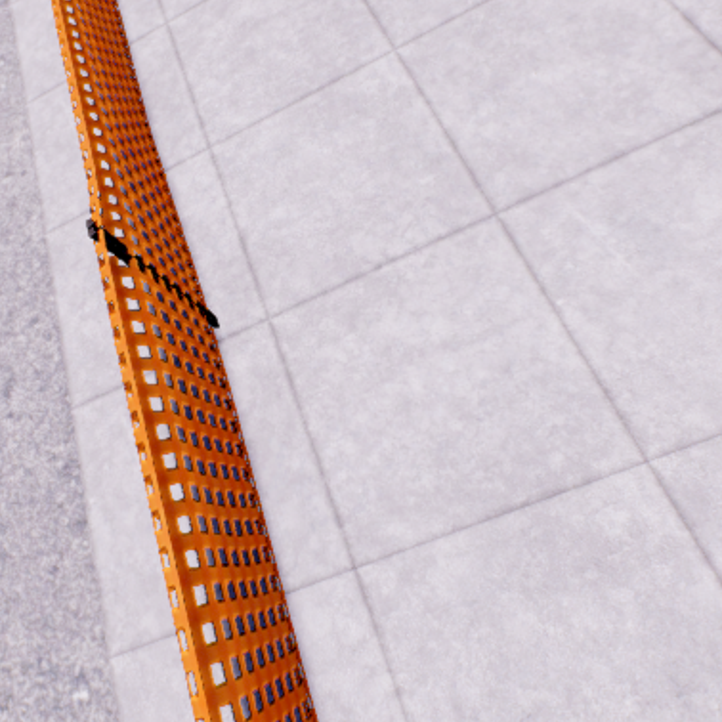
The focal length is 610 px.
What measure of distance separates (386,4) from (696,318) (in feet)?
8.03

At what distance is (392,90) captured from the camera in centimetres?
339

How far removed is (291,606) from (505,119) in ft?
8.45

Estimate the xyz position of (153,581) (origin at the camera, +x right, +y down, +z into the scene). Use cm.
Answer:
(-100, 104, 296)

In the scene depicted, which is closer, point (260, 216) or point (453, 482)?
point (453, 482)

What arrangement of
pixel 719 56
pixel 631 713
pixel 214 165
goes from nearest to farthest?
pixel 631 713
pixel 719 56
pixel 214 165

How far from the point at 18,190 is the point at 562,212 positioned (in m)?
3.66

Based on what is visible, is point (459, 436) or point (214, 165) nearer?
point (459, 436)

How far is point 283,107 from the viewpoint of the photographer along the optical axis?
3.53 m

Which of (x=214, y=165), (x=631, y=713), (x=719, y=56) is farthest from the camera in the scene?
(x=214, y=165)

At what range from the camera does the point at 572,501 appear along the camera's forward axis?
2693 mm

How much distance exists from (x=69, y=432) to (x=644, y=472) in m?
2.88

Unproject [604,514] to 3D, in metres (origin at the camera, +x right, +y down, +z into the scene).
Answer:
(0.91, 0.57, 2.66)

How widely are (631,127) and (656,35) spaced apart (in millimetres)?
547

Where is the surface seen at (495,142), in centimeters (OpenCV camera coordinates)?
(68, -114, 317)

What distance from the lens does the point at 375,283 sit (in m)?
3.11

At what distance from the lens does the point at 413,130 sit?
3295 millimetres

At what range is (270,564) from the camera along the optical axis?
2.64 m

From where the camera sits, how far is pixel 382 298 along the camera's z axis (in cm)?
308

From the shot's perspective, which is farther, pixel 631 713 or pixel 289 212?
pixel 289 212

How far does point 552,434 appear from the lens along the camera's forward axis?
9.08 ft

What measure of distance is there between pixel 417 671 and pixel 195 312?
5.83 ft

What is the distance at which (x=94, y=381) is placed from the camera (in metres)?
3.32
